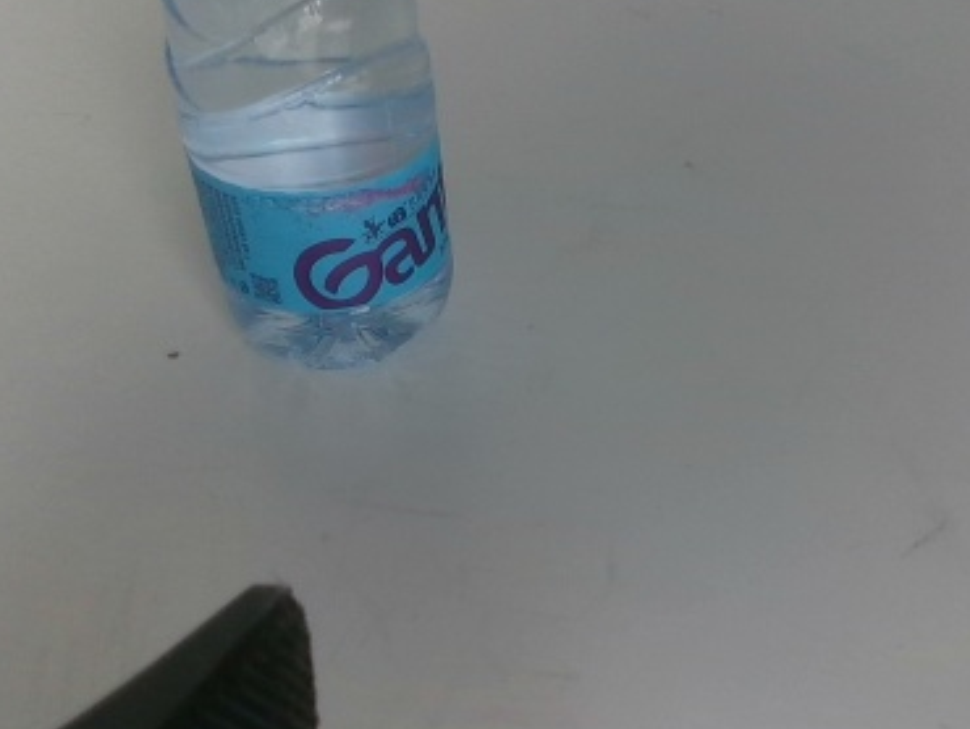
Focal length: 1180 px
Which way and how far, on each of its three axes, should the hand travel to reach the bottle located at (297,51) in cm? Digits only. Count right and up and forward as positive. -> [-7.7, 4.0, 18.1]
